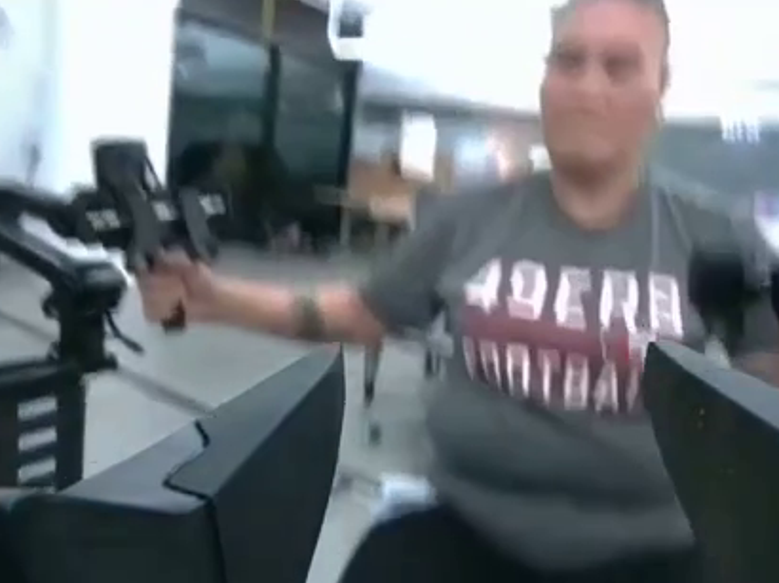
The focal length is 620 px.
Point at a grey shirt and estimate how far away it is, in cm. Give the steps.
Pixel: (555, 295)
Endpoints: (494, 542), (573, 223)
Apparent size = √((573 - 494)² + (542 - 223)²) = 329 px
Real size ≈ 39.9 cm
Depth = focal length · real size / apparent size = 620 · 39.9 / 329 = 75.2 cm
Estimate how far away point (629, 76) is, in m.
0.652
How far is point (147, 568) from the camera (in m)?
0.048
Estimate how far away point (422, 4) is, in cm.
456.9
